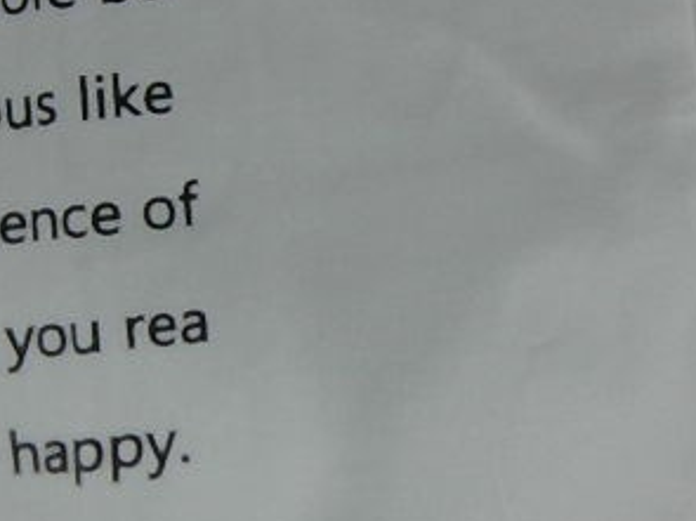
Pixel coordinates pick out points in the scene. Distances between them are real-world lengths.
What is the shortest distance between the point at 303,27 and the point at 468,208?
1.80 inches

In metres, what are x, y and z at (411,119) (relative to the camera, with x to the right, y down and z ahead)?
(0.012, -0.026, 0.200)

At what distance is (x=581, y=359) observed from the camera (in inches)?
7.65

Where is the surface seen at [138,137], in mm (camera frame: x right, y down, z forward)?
(-39, -23, 209)

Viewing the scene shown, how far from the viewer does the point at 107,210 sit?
0.693ft

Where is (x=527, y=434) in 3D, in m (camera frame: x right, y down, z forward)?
(0.032, 0.031, 0.196)

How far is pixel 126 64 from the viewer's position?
0.685ft

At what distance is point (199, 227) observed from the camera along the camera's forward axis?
208mm

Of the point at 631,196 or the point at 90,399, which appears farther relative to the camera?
the point at 90,399

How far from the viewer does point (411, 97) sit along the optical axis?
7.85 inches

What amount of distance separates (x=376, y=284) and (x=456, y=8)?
0.05 meters

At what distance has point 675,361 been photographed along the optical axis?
0.626 feet

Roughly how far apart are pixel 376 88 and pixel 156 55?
4.2 cm

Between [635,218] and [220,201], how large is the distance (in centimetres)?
7.7

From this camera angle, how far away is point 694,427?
18.9cm

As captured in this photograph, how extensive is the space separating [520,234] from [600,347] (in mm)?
25

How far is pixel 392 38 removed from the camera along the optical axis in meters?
0.20

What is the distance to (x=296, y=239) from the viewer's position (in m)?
0.20

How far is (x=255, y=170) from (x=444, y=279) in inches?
1.59

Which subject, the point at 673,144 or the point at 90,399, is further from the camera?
the point at 90,399
